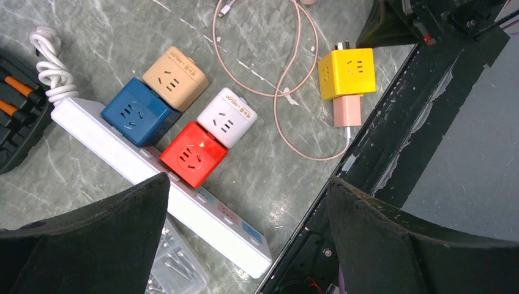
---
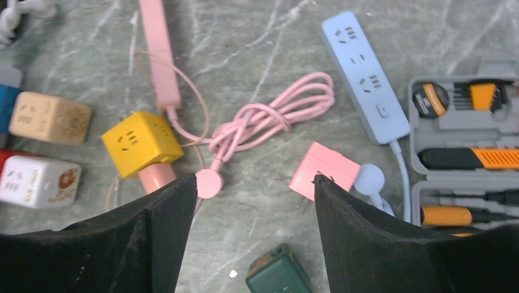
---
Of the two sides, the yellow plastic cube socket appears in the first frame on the right.
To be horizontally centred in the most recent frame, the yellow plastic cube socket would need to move right.
